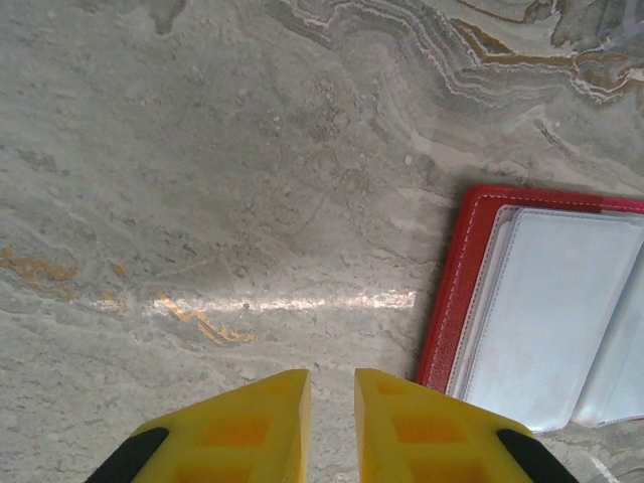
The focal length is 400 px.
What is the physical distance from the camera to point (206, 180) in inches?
4.17

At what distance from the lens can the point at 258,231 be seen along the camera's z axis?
0.376 ft

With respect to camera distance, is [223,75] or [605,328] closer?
[223,75]

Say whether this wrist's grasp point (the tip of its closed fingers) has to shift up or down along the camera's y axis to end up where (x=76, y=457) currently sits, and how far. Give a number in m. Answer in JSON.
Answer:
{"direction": "down", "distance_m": 0.034}

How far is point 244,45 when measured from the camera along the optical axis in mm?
97

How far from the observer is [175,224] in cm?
10.8

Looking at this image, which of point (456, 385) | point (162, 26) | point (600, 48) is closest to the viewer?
point (162, 26)

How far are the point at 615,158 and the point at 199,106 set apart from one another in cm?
14.0

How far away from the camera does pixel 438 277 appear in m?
0.136

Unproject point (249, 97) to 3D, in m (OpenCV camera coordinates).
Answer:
(-0.020, -0.037, 0.101)

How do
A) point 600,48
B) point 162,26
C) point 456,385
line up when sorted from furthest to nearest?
point 456,385 > point 600,48 > point 162,26

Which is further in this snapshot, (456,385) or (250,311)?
(456,385)

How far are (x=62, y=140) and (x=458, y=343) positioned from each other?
0.441ft

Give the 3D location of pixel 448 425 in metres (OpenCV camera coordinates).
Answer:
(0.021, 0.032, 0.068)

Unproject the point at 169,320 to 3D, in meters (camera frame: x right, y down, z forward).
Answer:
(-0.047, 0.023, 0.117)

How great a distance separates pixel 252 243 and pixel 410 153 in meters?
0.054

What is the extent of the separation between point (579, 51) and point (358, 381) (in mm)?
119

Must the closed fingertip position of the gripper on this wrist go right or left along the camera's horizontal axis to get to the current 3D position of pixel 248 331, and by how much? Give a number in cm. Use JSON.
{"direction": "left", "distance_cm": 2.6}

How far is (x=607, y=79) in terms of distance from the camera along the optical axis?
0.126m

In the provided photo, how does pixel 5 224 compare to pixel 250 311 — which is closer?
pixel 5 224

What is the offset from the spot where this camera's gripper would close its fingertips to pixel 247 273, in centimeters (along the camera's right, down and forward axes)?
(-2.5, -2.6, 2.5)

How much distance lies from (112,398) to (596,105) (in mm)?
181

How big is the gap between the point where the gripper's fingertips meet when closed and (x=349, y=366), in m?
0.049

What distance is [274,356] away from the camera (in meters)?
0.131

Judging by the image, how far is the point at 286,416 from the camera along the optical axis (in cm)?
6.7

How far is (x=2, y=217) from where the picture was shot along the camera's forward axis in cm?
9.7
